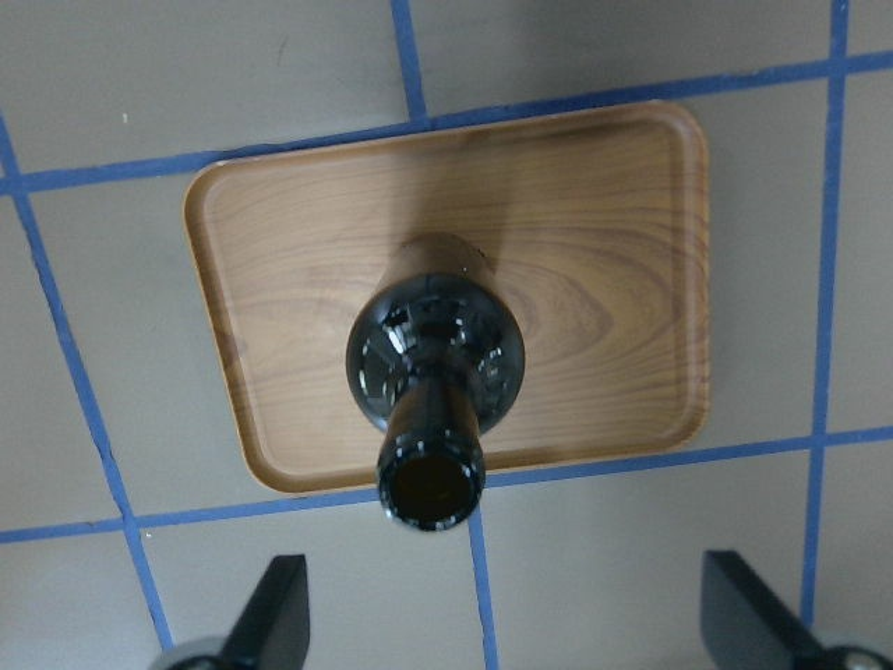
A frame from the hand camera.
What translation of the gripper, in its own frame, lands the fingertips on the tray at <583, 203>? Right: 7.2 cm, then up: 11.5 cm, then forward: 26.0 cm.
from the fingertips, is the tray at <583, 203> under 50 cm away Yep.
